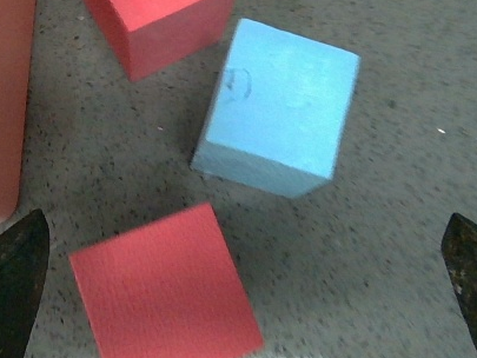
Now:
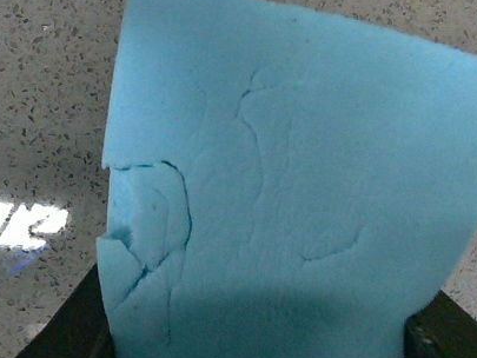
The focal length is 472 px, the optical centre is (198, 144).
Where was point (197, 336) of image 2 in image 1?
out of view
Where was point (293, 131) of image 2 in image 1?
out of view
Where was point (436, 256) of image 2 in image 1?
out of view
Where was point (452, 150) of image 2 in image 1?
out of view
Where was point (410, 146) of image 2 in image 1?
out of view
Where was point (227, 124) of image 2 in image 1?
out of view
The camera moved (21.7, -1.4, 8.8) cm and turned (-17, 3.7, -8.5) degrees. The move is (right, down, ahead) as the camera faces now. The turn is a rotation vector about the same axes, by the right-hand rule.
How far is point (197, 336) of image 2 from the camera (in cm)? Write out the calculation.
Match in image 1: out of view, so can't triangulate
Estimated depth ≈ 6.8 cm
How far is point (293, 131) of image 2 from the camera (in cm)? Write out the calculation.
Match in image 1: out of view, so can't triangulate
Estimated depth ≈ 6.6 cm
